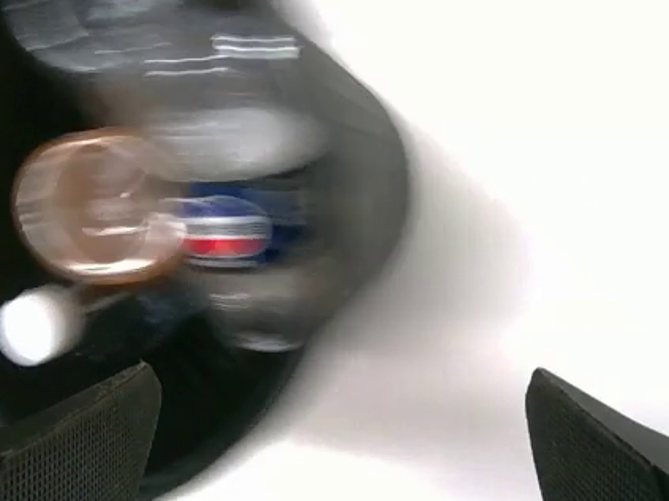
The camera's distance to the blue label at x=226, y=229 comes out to 23.4 centimeters.
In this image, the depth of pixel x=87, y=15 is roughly 24.4 centimeters.
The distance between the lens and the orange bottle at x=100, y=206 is 27.5 centimeters.
